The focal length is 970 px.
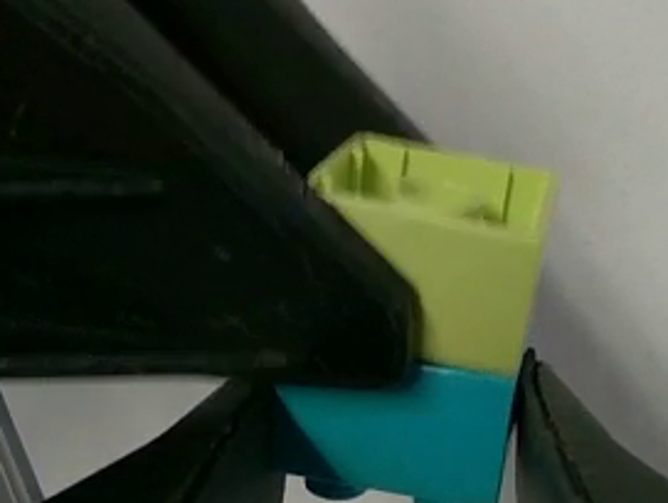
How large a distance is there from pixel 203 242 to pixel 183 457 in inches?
1.06

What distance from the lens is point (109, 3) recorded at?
11.8 centimetres

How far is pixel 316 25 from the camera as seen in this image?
6.26 inches

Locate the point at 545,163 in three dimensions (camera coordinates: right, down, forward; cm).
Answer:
(7.3, -3.0, 32.6)

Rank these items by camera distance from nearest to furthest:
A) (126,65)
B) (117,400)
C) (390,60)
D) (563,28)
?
(126,65) → (563,28) → (390,60) → (117,400)

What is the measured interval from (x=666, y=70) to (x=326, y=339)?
0.747 ft

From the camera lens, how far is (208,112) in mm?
117

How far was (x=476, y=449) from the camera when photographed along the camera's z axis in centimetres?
12.5

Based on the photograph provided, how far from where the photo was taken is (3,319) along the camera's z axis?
0.130 meters

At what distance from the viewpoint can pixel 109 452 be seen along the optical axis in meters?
0.429

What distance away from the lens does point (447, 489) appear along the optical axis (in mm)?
129

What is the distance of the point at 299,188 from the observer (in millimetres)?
117

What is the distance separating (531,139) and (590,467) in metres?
0.245

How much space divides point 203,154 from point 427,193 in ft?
0.113

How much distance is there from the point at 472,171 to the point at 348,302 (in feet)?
0.103

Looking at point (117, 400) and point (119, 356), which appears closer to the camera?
point (119, 356)

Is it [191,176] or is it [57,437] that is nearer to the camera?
[191,176]

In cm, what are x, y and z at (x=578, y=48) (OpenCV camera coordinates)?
(8.4, -7.0, 32.6)

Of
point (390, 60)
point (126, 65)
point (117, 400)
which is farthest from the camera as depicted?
point (117, 400)

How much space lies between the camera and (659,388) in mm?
291

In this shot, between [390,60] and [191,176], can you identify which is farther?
[390,60]

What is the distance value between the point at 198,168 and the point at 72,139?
0.052 feet

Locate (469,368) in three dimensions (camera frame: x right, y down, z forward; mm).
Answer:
(17, 15, 122)
